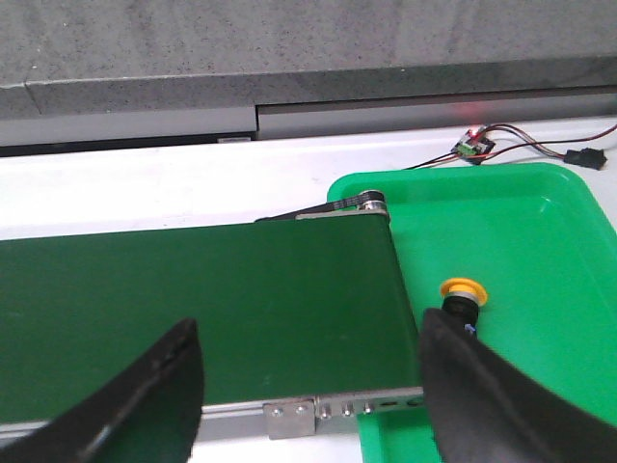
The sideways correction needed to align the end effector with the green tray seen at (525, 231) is 21 cm right.
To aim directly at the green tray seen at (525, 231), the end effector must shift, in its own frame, down.
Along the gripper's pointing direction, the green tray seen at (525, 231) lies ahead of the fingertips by 34 cm.
